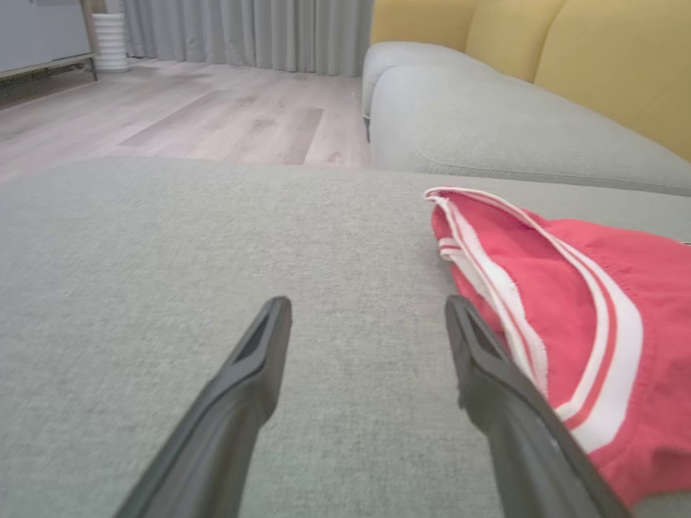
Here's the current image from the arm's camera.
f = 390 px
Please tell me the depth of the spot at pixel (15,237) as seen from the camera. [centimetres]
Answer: 27.3 cm
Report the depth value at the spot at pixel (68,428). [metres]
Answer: 0.156 m
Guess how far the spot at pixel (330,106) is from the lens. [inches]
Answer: 93.3 in
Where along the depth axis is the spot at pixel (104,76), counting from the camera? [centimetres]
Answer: 266.4 cm
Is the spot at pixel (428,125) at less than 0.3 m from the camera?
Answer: nope
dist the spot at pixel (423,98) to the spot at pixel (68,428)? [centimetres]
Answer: 90.7 cm
